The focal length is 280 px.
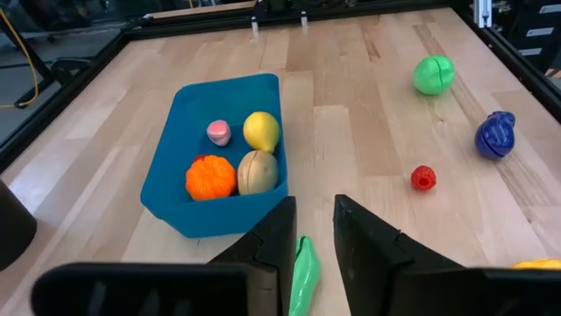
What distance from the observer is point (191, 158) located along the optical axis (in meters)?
0.34

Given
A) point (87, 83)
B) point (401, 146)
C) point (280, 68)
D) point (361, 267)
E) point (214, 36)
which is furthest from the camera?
point (214, 36)

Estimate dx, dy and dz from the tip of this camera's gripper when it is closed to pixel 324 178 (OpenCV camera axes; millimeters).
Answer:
(35, 0, 201)

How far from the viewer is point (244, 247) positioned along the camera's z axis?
6.5 centimetres

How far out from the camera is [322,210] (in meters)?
0.28

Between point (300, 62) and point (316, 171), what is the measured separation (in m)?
0.26

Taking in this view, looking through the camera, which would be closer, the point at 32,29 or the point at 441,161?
the point at 441,161

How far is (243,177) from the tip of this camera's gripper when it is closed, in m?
0.17

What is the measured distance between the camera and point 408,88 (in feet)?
1.33

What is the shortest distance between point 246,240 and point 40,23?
4.55 metres

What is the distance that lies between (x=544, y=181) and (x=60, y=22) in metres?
4.49

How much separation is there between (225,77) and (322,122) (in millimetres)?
213

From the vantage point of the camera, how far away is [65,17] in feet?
10.75

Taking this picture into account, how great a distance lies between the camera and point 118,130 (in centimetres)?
42.4

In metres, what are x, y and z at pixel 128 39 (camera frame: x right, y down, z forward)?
(-0.365, -0.286, 0.664)

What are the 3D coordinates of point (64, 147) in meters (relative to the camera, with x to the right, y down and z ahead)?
(-0.322, -0.021, 0.413)

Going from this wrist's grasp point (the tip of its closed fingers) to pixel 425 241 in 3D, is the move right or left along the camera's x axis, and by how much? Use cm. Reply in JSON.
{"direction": "right", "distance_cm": 11.5}

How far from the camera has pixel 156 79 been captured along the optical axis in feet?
1.71

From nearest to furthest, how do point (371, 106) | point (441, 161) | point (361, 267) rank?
point (361, 267) < point (441, 161) < point (371, 106)

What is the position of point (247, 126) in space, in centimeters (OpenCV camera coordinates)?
(-4.1, -4.0, 32.8)

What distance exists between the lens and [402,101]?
1.270 feet

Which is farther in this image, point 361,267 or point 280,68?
point 280,68

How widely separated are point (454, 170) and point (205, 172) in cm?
25.7

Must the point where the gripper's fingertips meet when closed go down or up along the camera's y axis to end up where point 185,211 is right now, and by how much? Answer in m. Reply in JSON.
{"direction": "down", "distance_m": 0.022}

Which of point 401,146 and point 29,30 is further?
point 29,30

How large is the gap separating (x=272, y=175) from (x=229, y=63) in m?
0.33

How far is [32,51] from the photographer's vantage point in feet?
7.85
